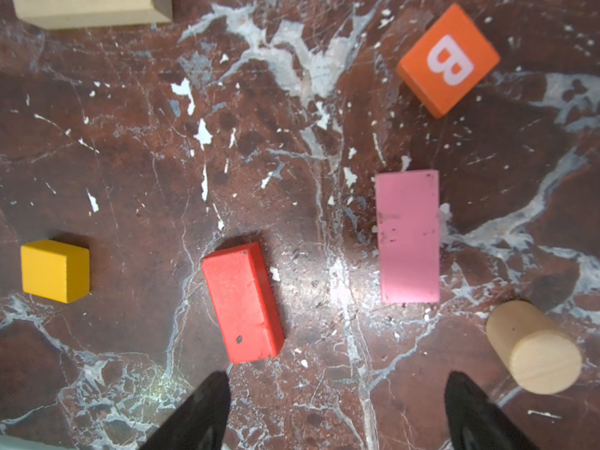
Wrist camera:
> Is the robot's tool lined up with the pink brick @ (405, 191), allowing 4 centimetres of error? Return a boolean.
False
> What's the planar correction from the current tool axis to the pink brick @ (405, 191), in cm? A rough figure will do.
3 right and 4 up
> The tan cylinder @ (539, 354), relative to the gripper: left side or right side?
right
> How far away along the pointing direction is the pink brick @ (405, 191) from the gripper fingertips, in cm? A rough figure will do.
6
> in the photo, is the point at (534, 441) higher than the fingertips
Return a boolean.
False
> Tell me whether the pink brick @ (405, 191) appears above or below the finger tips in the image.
Above
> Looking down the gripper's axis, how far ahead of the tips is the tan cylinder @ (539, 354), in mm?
25
